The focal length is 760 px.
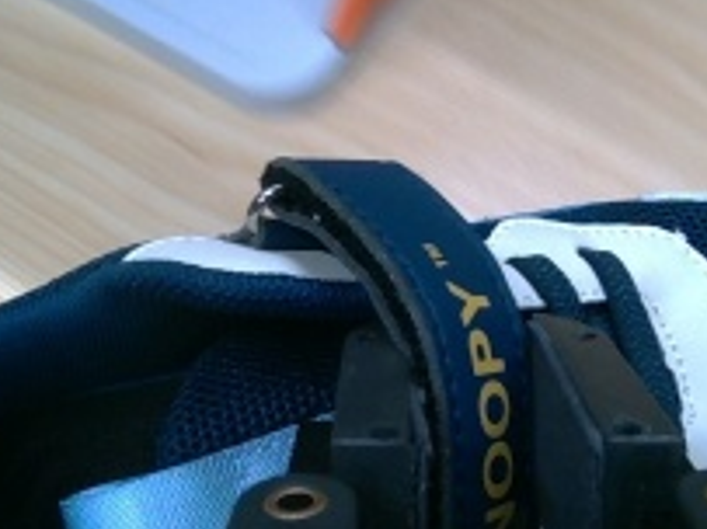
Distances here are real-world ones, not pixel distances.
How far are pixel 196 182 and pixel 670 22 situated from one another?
0.179m

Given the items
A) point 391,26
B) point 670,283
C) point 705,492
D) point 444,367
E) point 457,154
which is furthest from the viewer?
point 391,26

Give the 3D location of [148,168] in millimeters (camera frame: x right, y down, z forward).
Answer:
(-62, -29, 239)

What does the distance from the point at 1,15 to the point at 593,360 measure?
0.809ft

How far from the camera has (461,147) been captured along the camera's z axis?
0.247 metres

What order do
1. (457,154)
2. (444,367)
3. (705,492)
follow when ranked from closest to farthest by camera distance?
(705,492), (444,367), (457,154)

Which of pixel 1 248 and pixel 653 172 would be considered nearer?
pixel 1 248

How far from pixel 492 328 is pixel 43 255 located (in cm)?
17.1

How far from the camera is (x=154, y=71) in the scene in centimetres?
25.5

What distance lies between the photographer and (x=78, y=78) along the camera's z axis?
0.253 metres

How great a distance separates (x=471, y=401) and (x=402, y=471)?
1.7cm

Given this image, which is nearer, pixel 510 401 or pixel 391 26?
pixel 510 401

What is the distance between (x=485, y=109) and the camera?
0.835 feet

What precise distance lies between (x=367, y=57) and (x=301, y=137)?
3.9cm

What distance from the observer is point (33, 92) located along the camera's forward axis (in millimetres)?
250

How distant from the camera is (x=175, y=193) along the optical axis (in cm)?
23.6

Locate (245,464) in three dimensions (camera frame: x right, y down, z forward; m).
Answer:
(-0.016, 0.030, 0.112)

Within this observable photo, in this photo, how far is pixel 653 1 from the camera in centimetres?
27.9

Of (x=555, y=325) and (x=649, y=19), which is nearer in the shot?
(x=555, y=325)

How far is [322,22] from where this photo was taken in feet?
0.842

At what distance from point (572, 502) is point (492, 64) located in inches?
8.33

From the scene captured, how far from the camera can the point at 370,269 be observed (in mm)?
93

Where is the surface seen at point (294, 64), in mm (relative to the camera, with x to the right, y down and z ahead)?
(-18, -63, 247)
